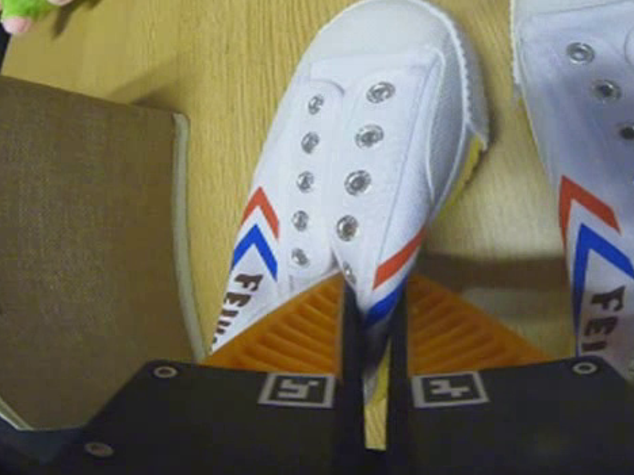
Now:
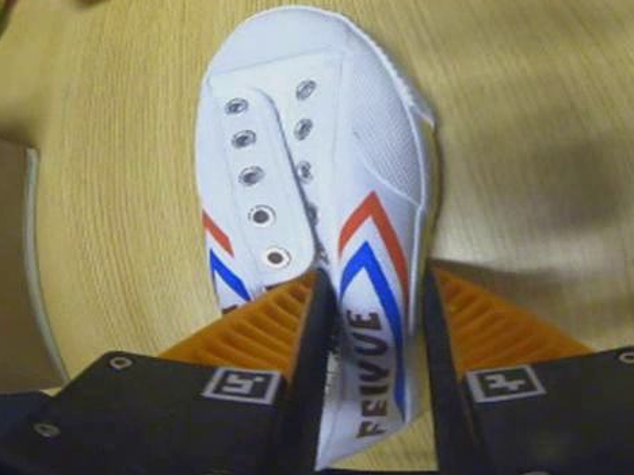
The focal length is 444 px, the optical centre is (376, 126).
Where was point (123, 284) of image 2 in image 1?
hidden
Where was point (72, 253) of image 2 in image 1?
hidden
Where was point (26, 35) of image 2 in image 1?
out of view
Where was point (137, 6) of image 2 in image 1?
out of view
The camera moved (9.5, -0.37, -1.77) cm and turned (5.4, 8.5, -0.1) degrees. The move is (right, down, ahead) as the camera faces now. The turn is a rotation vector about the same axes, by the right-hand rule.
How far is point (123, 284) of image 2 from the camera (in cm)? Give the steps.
Match in image 1: hidden, so can't triangulate
Estimated depth ≈ 20.4 cm
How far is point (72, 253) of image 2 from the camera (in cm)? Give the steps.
Match in image 1: hidden, so can't triangulate
Estimated depth ≈ 22.3 cm
